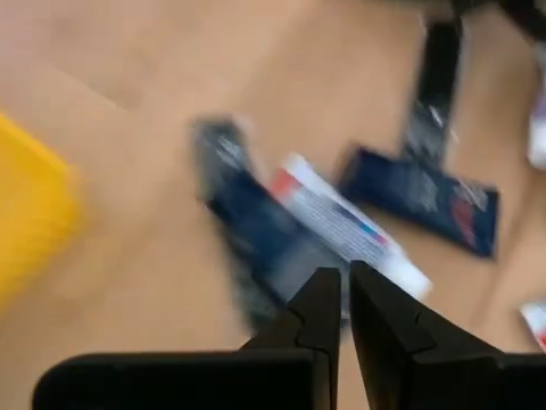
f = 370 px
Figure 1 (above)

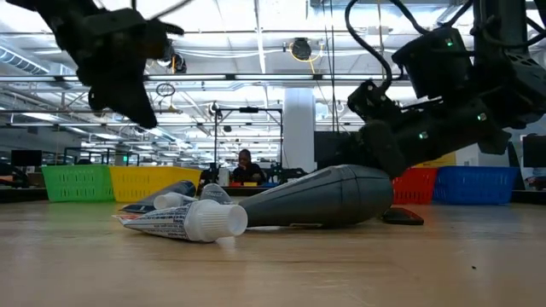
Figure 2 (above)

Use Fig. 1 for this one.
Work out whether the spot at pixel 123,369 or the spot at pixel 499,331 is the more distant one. the spot at pixel 499,331
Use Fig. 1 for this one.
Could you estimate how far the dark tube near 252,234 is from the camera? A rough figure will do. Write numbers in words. eight inches
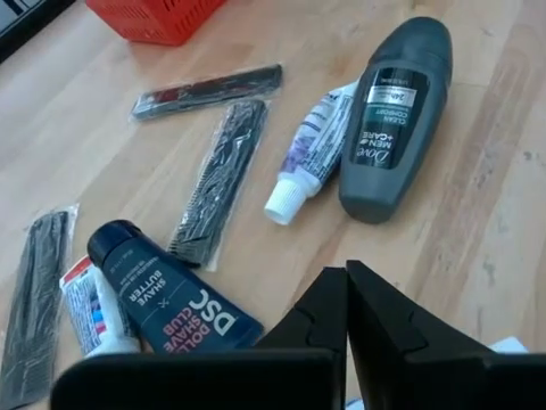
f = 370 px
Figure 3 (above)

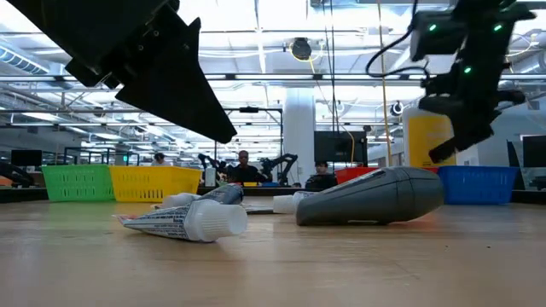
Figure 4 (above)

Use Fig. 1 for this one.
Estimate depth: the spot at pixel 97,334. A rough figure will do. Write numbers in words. seven inches
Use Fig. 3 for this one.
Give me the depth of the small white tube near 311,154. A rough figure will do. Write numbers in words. seven inches
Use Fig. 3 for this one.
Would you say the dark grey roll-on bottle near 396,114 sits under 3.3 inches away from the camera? no
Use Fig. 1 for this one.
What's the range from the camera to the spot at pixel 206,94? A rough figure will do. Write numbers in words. nine inches
